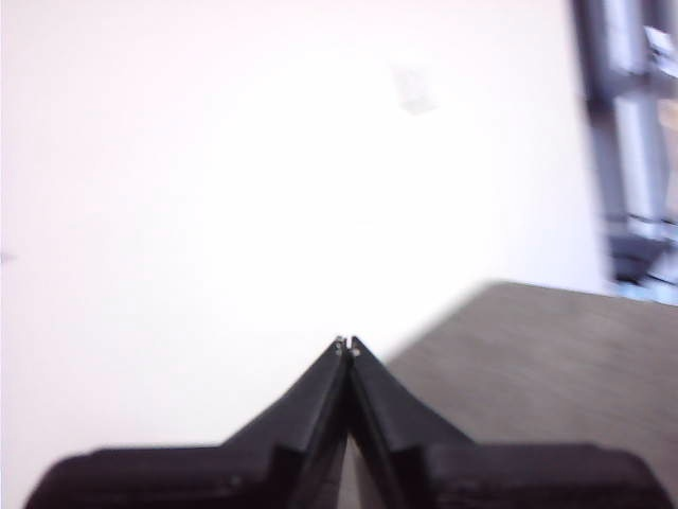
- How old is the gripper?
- I can't tell the gripper's age from this photo.
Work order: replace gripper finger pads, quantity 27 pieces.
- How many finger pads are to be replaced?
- The work order lists 27 pieces.
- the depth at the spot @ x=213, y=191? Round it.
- Approximately 31 inches.
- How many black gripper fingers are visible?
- Two black gripper fingers are visible, meeting near the centre.
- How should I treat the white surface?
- Keep the gripper tips from scraping it, and move slowly when near it.
